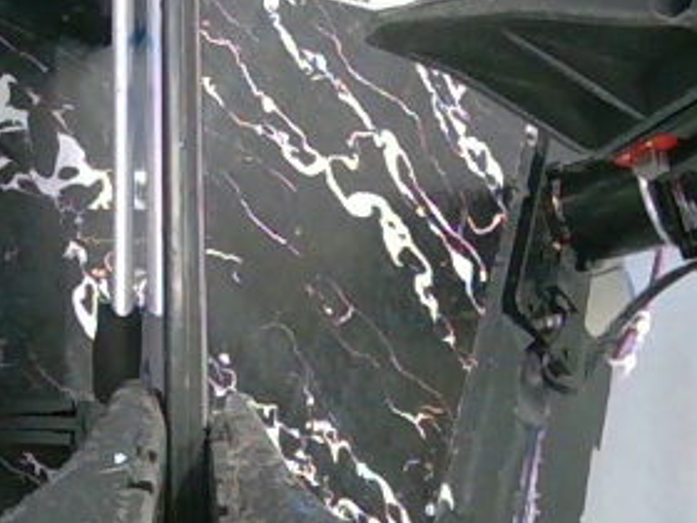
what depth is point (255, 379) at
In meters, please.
Point (255, 379) sits about 0.424 m away.
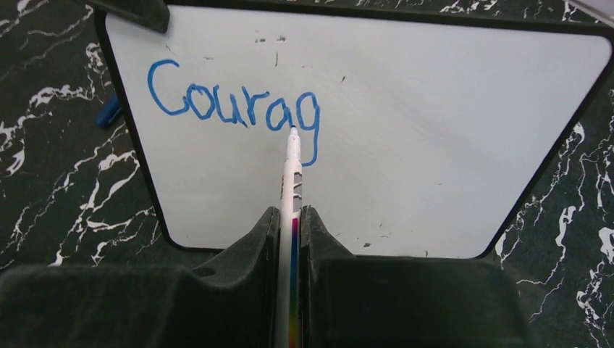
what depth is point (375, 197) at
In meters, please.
Point (375, 197) sits about 0.250 m away.
